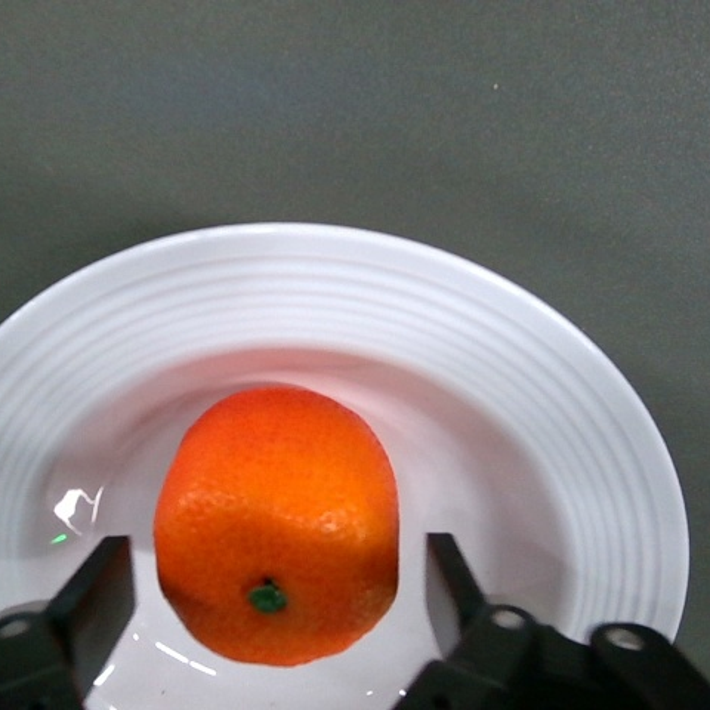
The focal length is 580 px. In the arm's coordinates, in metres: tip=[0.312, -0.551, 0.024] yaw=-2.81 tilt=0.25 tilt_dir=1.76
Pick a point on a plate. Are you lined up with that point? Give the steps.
Plate: at (527, 451)
Going straight down, the gripper lands at: (280, 577)
Offset right in the picture: about 0.067 m
Offset up in the picture: about 0.038 m
Picture right, in the arm's axes = (cos(yaw), sin(yaw)) = (cos(-2.81), sin(-2.81)) = (-0.946, -0.326)
Picture up, in the arm's axes = (-sin(yaw), cos(yaw)) = (0.326, -0.946)
Move = offset right * picture right + offset up * picture up = 0.067 * (-0.946, -0.326) + 0.038 * (0.326, -0.946) = (-0.051, -0.058) m
Goal = tip + move = (0.312, -0.551) + (-0.051, -0.058) = (0.261, -0.609) m
Length of the move = sqrt((-0.051)^2 + (-0.058)^2) = 0.077 m
Lined up (within 0.02 m)? 0.077 >= 0.02, so no
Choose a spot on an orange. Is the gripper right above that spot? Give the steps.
Orange: at (277, 511)
Going straight down, the gripper lands at: (280, 577)
Offset right in the picture: about 0.003 m
Offset up in the picture: about 0.039 m
Picture right, in the arm's axes = (cos(yaw), sin(yaw)) = (cos(-2.81), sin(-2.81)) = (-0.946, -0.326)
Picture up, in the arm's axes = (-sin(yaw), cos(yaw)) = (0.326, -0.946)
Move = offset right * picture right + offset up * picture up = 0.003 * (-0.946, -0.326) + 0.039 * (0.326, -0.946) = (0.010, -0.038) m
Goal = tip + move = (0.312, -0.551) + (0.010, -0.038) = (0.322, -0.589) m
Length of the move = sqrt(0.010^2 + (-0.038)^2) = 0.039 m
Lined up (within 0.02 m)? 0.039 >= 0.02, so no
